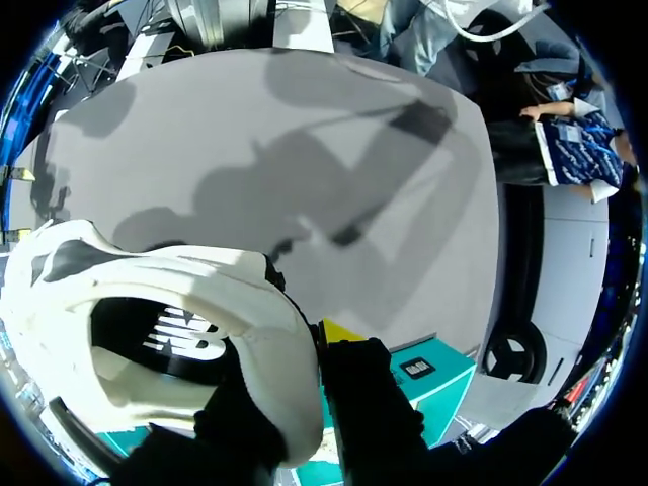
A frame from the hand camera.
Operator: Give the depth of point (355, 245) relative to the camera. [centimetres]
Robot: The depth is 34.5 centimetres.
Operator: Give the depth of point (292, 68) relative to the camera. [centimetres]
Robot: The depth is 29.5 centimetres.
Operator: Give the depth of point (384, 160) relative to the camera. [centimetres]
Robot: The depth is 34.6 centimetres.
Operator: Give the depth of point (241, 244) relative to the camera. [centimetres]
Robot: The depth is 30.4 centimetres.
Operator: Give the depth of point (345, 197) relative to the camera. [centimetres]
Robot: The depth is 33.5 centimetres.
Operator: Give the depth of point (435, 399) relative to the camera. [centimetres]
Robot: The depth is 36.3 centimetres.
